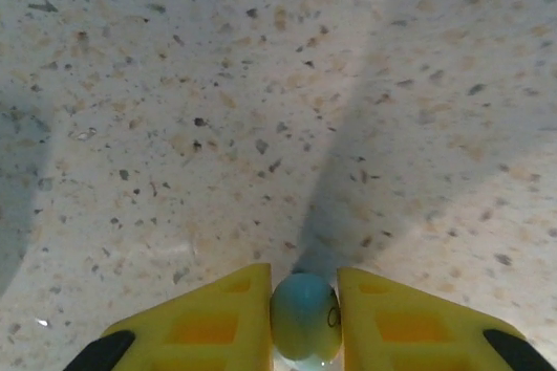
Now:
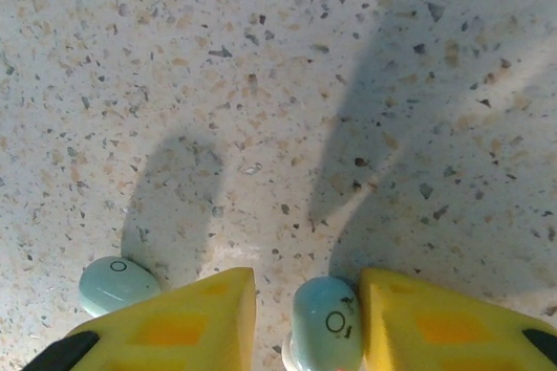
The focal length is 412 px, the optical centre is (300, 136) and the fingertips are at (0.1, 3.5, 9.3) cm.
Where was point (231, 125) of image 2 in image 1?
[59, 87]
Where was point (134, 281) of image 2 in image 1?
out of view
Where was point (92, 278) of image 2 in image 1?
out of view
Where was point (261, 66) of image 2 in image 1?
[93, 24]
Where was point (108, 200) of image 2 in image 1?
out of view
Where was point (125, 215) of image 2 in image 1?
out of view
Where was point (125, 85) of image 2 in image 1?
out of view
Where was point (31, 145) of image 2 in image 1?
out of view
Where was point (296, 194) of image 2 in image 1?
[135, 158]
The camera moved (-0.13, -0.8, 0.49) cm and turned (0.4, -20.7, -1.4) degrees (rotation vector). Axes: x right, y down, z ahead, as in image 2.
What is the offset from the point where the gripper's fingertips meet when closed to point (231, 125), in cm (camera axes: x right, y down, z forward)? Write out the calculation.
Match in image 1: (59, 87)
Lens distortion: small
Without the rotation = (59, 87) rotated by (-0.4, 20.7, 1.4) degrees = (231, 92)
Disparity in y = 92 - 125 = -33 px
Pixels from centre = 92 - 136 = -44 px
Depth = (focal length · move down - pixels from centre · move ahead) / disparity = (412 · (-0.8) - (-44) · 0.49) / (-33) = (-329.6 - (-21.56)) / (-33) = -308.04 / (-33) = 9.3 cm
Right of the camera = (x - centre x) · depth / focal length = (231 - 300) · 9.3 / 412 = -1.6 cm
Down from the camera = (y - centre y) · depth / focal length = (125 - 136) · 9.3 / 412 = -0.2 cm
Offset = (right, down, depth) - fingertips = (-1.6, -0.2, 9.3) - (0.1, 3.5, 9.3) = (-1.7, -3.7, 0.0) cm
Between the fingers? no
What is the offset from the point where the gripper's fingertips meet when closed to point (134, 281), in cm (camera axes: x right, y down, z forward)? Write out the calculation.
Match in image 1: out of view, so can't triangulate
Depth by eye ≈ 10.6 cm
Right of the camera = (x - centre x) · depth / focal length = (134 - 300) · 10.6 / 412 = -4.3 cm
Down from the camera = (y - centre y) · depth / focal length = (281 - 136) · 10.6 / 412 = 3.7 cm
Offset = (right, down, depth) - fingertips = (-4.3, 3.7, 10.6) - (0.1, 3.5, 9.3) = (-4.4, 0.2, 1.3) cm
Between the fingers? maybe
